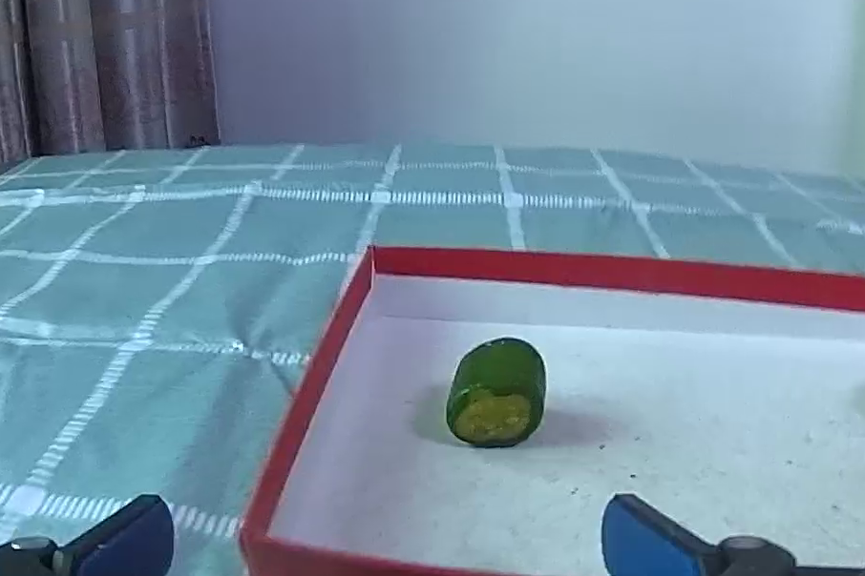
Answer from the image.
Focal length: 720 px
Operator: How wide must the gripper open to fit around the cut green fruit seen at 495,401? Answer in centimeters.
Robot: Something like 3.3 centimeters.
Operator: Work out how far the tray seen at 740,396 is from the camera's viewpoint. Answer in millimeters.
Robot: It's 267 millimeters away.
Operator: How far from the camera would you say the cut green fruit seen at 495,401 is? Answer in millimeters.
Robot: I'd say 233 millimeters.
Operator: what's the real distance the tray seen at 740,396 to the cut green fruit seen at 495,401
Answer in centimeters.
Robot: 11.4 centimeters
